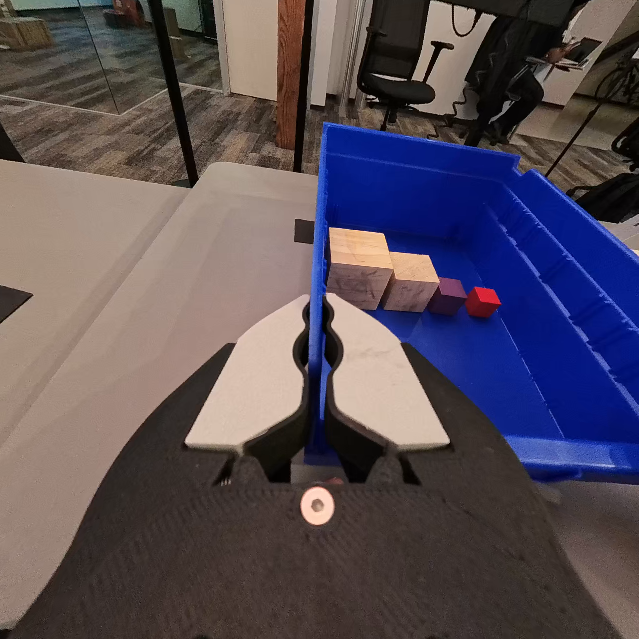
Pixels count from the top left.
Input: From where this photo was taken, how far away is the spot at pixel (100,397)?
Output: About 17.4 cm.
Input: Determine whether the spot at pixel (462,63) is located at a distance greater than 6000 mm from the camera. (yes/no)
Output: No.
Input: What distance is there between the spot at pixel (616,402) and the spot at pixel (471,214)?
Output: About 23.8 cm.
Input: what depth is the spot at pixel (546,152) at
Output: About 347.8 cm.
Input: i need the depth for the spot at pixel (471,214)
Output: About 32.5 cm.
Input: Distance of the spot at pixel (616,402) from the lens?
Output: About 16.9 cm.
